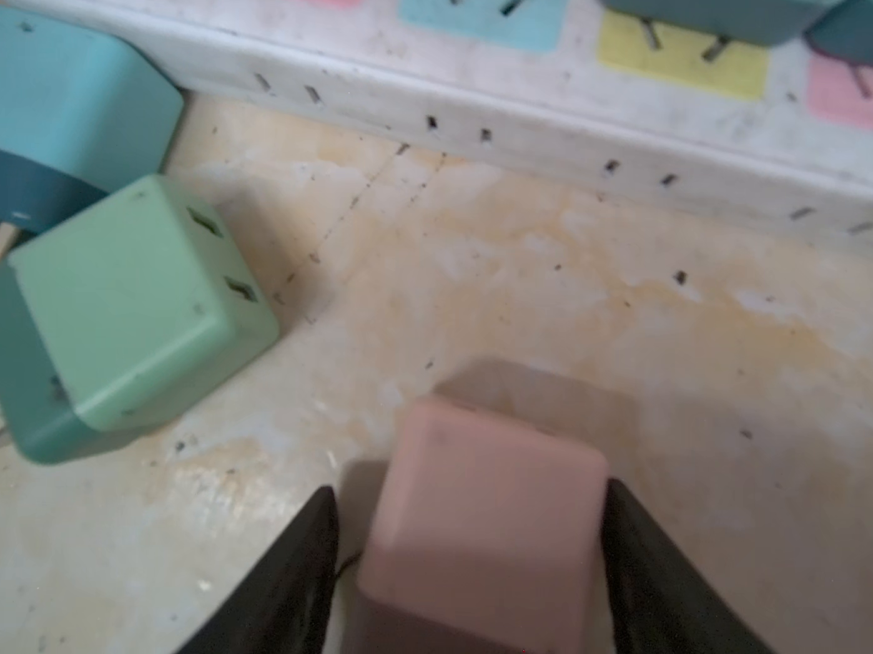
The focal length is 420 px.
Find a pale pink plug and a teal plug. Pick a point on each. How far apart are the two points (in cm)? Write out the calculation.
Pale pink plug: pixel (489, 511), depth ≈ 7.4 cm
Teal plug: pixel (31, 104), depth ≈ 9.1 cm
Gap across the image ≈ 12.3 cm
Depth gap = 9.1 - 7.4 = 1.7 cm
Straight-line distance = √(gap across the image² + depth gap²) = √(12.3² + 1.7²) = 12.4 cm
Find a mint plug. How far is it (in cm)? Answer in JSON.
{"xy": [127, 311], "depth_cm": 8.2}
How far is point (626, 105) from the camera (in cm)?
8.5
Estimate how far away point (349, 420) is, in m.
0.104
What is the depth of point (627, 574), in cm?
8.4
